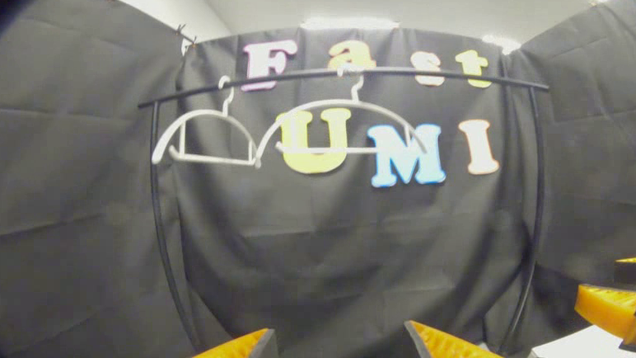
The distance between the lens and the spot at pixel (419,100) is 110.7 centimetres.
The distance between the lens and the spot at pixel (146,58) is 100.1 centimetres.
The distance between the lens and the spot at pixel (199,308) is 97.5 centimetres.
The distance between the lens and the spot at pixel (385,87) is 113.6 centimetres.
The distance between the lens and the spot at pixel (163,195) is 103.5 centimetres.
